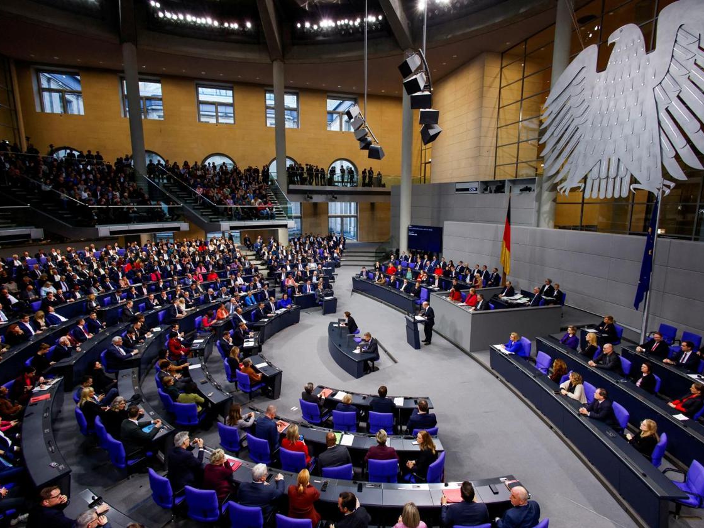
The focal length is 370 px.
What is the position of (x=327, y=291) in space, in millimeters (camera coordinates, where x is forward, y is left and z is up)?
(14878, 981, -1092)

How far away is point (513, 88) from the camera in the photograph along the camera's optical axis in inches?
746

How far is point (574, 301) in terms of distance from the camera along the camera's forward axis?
506 inches

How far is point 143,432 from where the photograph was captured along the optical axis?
5294mm

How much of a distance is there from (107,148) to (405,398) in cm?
2584

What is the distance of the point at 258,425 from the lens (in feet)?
18.0

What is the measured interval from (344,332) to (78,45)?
2154 cm

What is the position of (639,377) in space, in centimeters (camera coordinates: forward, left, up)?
(757, -569, -225)

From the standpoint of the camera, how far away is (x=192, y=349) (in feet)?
28.8

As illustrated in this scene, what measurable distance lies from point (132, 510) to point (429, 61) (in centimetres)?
2266

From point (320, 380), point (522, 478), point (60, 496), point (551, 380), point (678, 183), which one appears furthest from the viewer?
point (678, 183)

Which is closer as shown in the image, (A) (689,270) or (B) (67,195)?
(A) (689,270)

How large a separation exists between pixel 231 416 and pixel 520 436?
487 centimetres

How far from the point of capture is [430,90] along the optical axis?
9.86 m

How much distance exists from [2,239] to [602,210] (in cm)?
2401

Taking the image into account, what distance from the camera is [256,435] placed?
560cm

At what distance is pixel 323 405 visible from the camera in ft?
22.2

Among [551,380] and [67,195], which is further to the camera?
[67,195]

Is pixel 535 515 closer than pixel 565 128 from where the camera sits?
Yes

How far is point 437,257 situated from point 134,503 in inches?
705

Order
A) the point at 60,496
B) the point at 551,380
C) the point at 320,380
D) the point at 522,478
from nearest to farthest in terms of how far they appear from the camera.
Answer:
the point at 60,496 < the point at 522,478 < the point at 551,380 < the point at 320,380

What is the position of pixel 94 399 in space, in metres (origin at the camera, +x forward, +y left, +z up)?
(6.06, 4.24, -2.23)

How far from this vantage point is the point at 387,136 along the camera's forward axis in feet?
99.4
